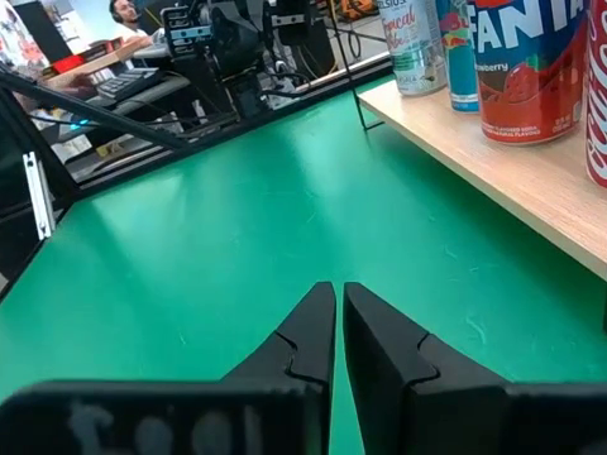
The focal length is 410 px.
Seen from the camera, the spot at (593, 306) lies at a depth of 8.8in.
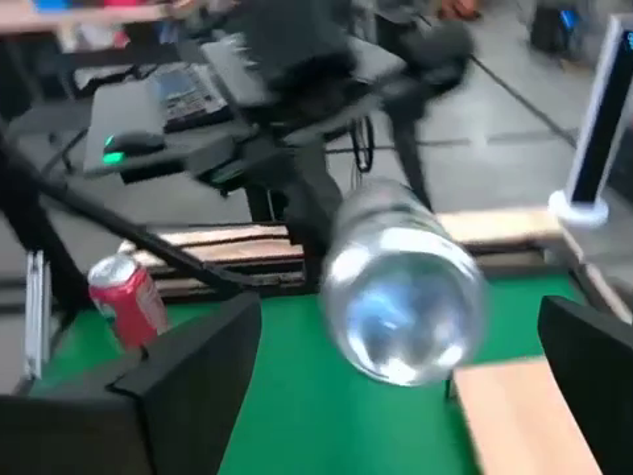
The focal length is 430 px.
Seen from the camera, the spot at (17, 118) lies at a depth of 115.2in.
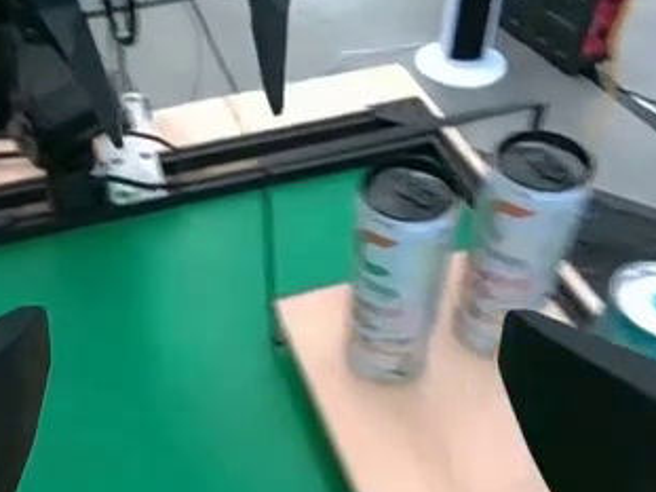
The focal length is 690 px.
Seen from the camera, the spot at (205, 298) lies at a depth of 23.2in.
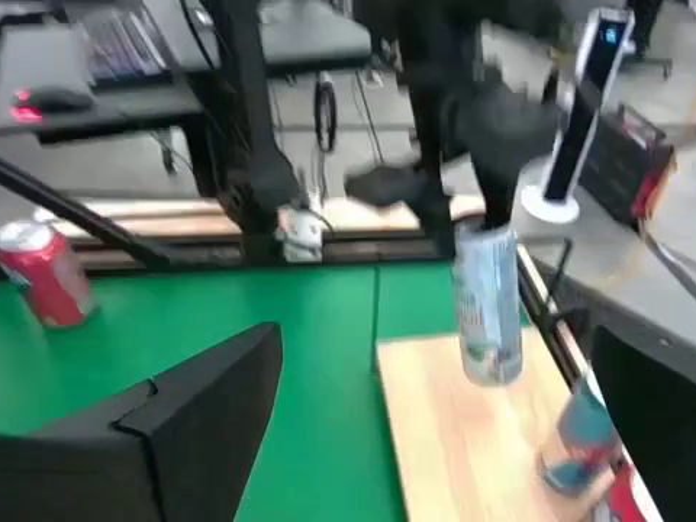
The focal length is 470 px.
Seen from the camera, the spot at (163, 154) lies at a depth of 98.1in.
